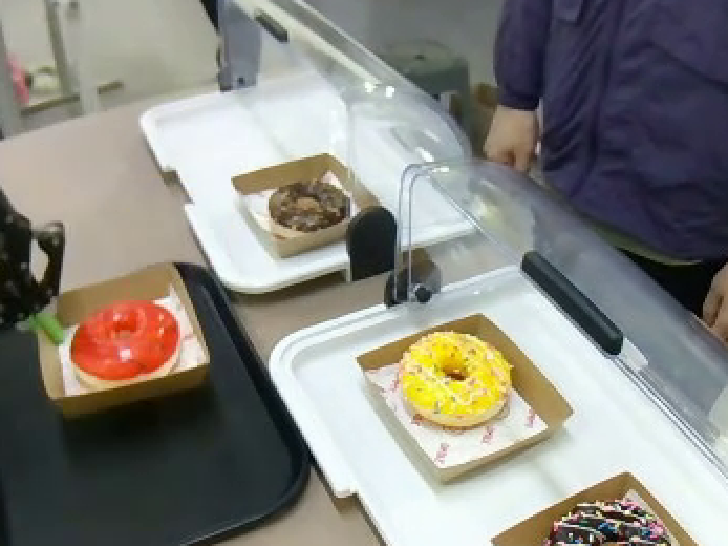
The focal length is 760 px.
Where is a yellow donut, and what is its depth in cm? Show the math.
Location: (452, 372)
Opposite edges: (401, 380), (510, 380)
Apparent span = 510 - 401 = 109 px
True span ~ 9.0 cm
Distance = focal length * true span / apparent span = 760 * 9.0 / 109 = 62.8 cm
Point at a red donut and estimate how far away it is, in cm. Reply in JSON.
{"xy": [126, 341], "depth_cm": 60.1}
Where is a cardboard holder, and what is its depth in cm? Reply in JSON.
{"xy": [531, 383], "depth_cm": 63.5}
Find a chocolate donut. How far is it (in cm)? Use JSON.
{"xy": [619, 538], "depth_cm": 50.2}
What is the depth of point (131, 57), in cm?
261.6
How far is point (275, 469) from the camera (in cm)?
59.4
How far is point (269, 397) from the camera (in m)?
0.645
